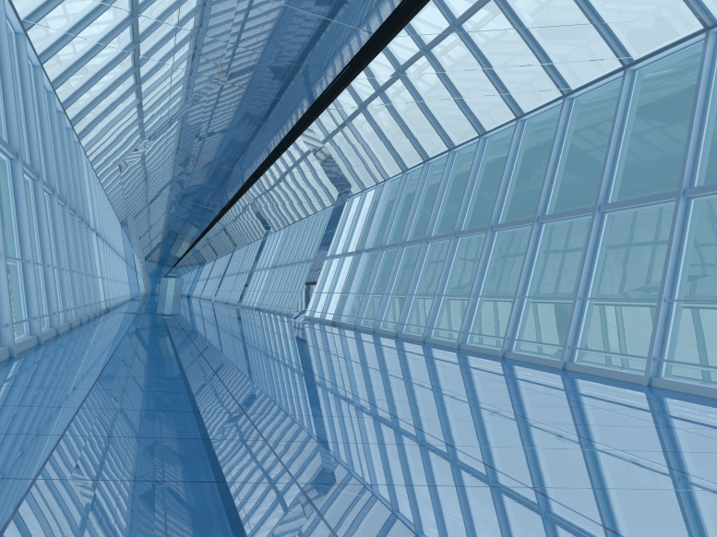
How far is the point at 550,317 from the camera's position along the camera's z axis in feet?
117

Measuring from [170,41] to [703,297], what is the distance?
121 feet

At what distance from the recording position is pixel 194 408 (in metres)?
5.50

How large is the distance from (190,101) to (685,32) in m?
8.22

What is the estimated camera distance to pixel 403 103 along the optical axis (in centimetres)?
1273

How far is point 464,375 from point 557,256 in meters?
28.1

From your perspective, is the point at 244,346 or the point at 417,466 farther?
the point at 244,346

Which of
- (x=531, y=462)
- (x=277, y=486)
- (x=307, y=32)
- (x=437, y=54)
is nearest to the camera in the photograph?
(x=277, y=486)

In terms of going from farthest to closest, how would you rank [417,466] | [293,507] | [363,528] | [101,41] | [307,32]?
[101,41], [307,32], [417,466], [293,507], [363,528]

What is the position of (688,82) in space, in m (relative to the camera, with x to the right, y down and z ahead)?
(18.92, -10.31, 44.08)

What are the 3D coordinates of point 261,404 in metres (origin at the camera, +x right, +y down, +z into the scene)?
(-0.67, 0.88, 5.90)

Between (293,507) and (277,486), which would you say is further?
(277,486)

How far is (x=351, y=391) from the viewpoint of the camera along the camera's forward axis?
23.3 feet

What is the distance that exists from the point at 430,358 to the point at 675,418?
222 inches

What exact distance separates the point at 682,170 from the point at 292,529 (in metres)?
8.61

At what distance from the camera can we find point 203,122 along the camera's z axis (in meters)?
15.2

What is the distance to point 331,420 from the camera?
5389mm

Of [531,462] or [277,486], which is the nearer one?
[277,486]

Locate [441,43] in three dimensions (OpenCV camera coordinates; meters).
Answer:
(1.01, -2.61, 9.09)

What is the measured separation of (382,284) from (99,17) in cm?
2852

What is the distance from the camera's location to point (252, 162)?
18230 millimetres

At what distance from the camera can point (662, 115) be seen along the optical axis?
4275cm

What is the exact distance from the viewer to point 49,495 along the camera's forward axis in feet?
10.2
